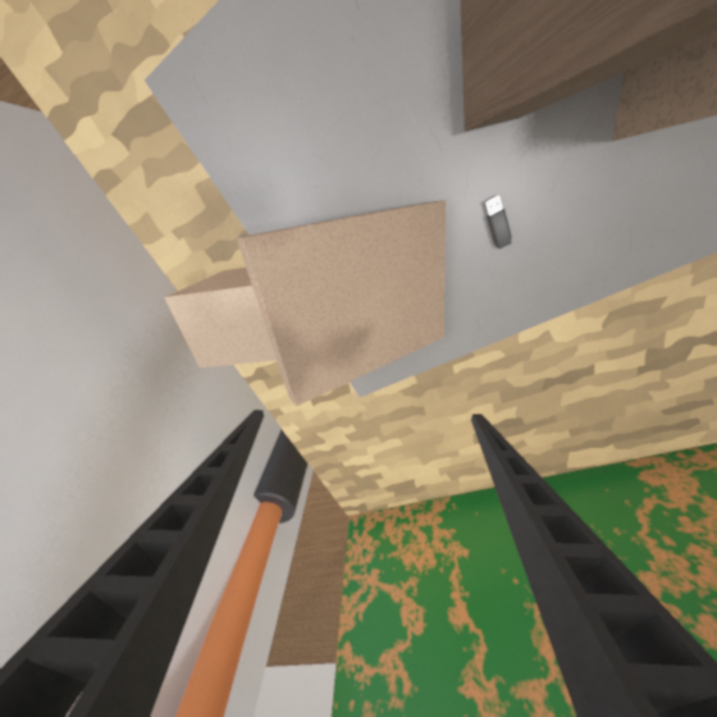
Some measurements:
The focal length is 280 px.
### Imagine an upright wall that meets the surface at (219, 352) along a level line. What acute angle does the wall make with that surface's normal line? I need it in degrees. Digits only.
0

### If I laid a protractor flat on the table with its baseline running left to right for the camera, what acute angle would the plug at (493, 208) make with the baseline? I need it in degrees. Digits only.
62

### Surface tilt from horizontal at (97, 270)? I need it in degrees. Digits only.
90

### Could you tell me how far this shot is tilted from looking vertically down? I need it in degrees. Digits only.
30

